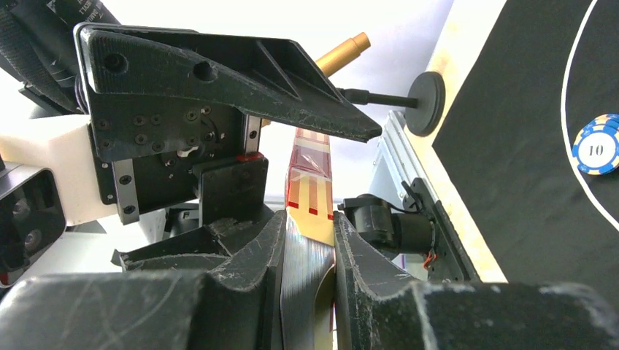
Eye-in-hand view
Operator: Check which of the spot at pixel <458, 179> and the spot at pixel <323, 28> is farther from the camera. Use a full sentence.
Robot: Given the spot at pixel <458, 179> and the spot at pixel <323, 28>, the farther one from the lens is the spot at pixel <323, 28>.
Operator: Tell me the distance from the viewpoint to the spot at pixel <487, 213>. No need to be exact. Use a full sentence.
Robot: Looking through the camera, the spot at pixel <487, 213> is about 390 millimetres away.
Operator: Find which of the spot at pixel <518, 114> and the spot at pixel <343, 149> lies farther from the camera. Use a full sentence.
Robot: Of the pair the spot at pixel <518, 114> and the spot at pixel <343, 149>, the one farther out is the spot at pixel <343, 149>.
